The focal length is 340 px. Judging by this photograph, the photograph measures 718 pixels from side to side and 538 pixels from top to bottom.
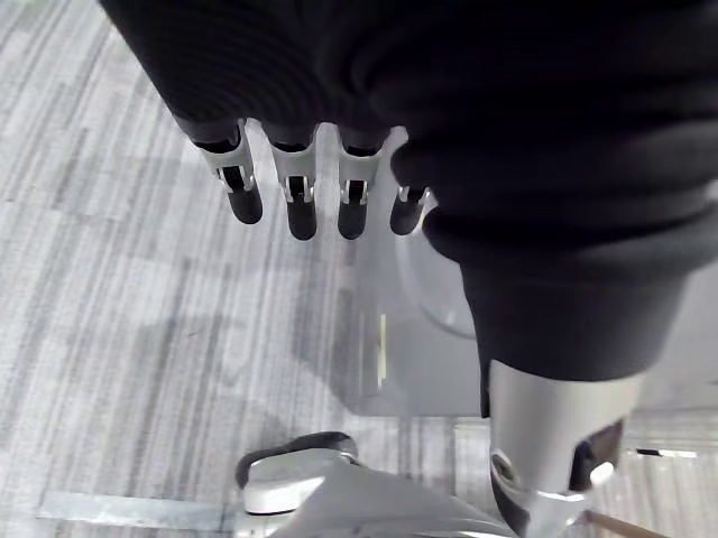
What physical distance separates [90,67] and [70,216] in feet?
1.110

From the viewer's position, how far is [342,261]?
2.194ft

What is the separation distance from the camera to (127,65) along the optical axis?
0.696 meters

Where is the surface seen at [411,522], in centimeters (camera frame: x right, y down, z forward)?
(3.0, 16.6, 23.2)

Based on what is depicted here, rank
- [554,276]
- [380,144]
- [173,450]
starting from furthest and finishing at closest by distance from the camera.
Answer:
[173,450] > [380,144] > [554,276]

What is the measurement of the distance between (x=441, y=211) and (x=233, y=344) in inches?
22.53

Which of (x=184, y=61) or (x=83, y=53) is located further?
(x=83, y=53)

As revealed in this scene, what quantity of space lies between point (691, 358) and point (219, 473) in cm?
57.4

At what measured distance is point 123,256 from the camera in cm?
57.6

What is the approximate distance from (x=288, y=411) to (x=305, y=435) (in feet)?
0.153

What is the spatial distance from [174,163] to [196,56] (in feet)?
2.314

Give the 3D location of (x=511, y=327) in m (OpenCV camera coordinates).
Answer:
(0.031, 0.010, 0.072)

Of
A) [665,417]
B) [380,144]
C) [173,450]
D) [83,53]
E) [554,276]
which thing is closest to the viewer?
[554,276]

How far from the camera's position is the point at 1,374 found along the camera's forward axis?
48.4 centimetres

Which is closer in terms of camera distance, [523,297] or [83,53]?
[523,297]

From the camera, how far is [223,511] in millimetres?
498

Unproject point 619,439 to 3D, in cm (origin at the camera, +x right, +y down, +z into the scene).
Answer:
(6.8, 4.3, 9.1)

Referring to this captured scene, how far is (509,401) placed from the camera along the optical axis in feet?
0.295

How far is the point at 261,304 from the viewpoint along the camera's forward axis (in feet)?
1.982

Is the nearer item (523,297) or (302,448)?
(523,297)

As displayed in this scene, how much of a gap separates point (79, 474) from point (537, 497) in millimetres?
621

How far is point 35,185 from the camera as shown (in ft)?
1.893

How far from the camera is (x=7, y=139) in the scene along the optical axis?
589mm
